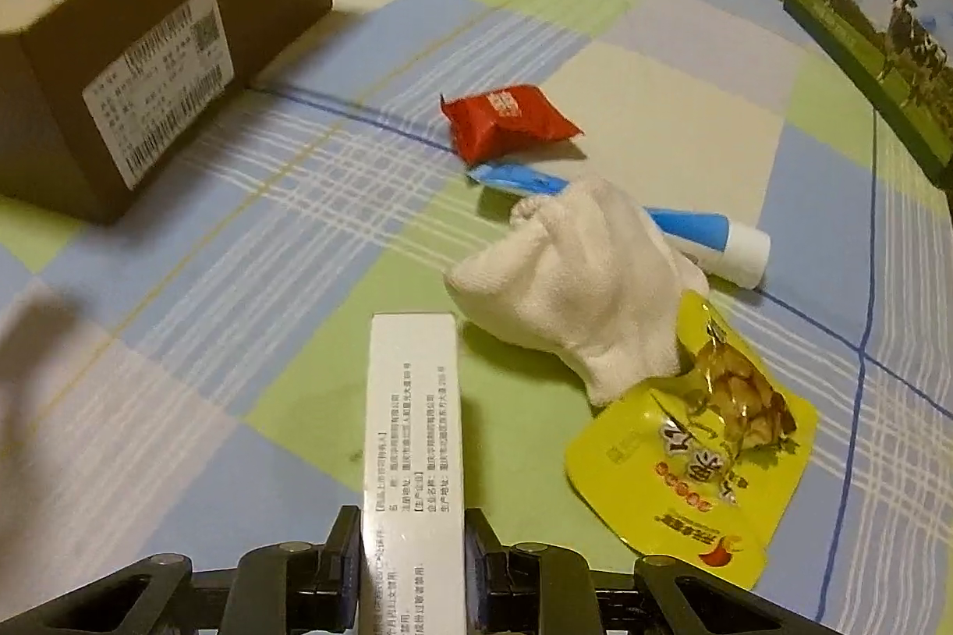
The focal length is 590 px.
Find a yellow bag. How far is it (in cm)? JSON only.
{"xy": [691, 467], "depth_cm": 18.6}
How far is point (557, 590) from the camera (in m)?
0.083
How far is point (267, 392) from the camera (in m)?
0.214
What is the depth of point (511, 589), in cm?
9.7
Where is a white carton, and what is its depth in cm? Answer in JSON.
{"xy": [413, 611], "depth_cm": 11.9}
